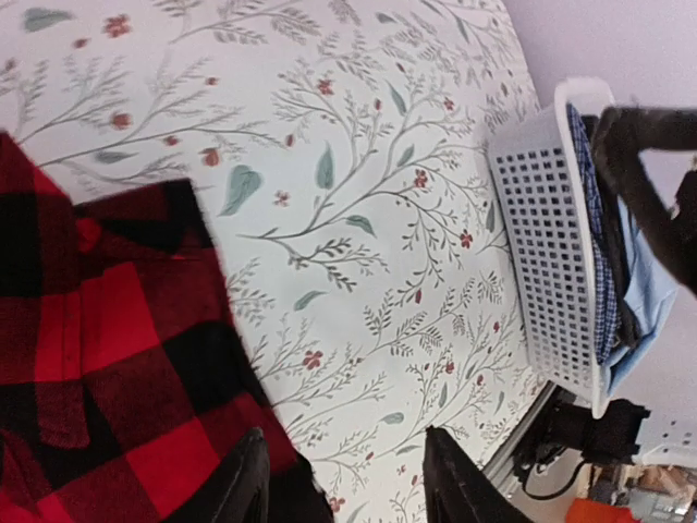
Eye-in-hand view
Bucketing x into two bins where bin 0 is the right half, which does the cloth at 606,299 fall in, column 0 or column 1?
column 0
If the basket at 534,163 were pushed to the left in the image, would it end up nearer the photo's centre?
yes
